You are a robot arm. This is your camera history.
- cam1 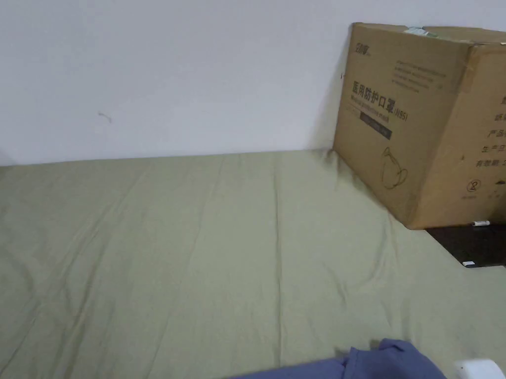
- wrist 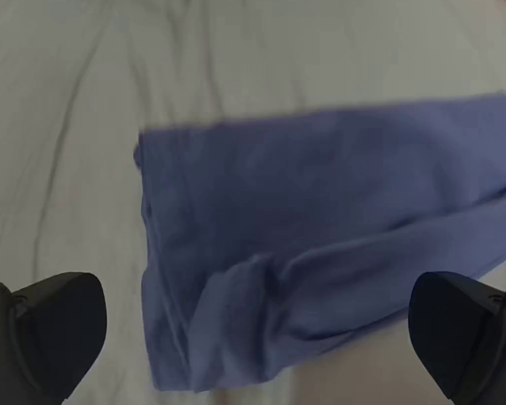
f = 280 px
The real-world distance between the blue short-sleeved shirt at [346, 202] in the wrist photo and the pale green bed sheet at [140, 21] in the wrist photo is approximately 248 mm.
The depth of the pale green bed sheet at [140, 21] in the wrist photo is 221 mm.
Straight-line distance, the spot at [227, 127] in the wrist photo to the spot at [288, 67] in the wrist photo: 81 mm.
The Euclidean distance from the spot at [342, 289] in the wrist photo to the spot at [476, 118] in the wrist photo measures 230 mm.
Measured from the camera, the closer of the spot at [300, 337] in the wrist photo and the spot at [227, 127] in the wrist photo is the spot at [300, 337] in the wrist photo.
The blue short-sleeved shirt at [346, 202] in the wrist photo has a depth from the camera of 177 mm.
